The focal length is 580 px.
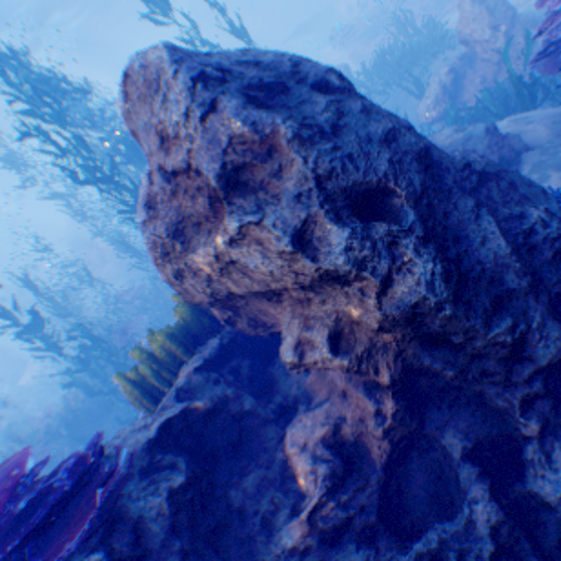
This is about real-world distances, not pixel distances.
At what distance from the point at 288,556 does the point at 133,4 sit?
4885 cm

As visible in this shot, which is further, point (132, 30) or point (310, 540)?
point (132, 30)

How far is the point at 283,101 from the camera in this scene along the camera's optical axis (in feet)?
14.0

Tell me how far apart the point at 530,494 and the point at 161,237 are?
3.23m

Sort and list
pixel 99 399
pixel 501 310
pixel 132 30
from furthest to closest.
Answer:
pixel 132 30 → pixel 99 399 → pixel 501 310

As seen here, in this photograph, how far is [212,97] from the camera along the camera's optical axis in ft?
12.9

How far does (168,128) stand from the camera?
159 inches

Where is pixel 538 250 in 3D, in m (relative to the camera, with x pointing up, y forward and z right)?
(0.22, 4.05, 1.92)

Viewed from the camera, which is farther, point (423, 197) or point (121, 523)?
point (121, 523)

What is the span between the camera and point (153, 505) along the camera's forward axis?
183 inches

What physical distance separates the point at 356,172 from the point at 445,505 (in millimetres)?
2655

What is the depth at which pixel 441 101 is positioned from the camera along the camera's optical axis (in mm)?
13689

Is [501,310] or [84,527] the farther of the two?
[84,527]

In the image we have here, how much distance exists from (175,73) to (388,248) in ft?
5.96

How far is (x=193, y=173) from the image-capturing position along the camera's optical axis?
405 cm

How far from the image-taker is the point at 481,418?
4472 millimetres

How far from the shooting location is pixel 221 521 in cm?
489

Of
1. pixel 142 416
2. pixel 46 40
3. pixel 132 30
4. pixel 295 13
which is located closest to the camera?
pixel 142 416

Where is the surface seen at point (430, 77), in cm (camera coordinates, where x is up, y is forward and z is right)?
(589, 1609, 438)

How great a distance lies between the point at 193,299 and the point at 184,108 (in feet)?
4.94

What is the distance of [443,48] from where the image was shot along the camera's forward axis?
1732 cm

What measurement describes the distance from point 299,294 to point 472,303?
1.17 metres

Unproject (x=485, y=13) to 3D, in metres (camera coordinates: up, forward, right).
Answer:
(6.27, 12.73, 4.80)
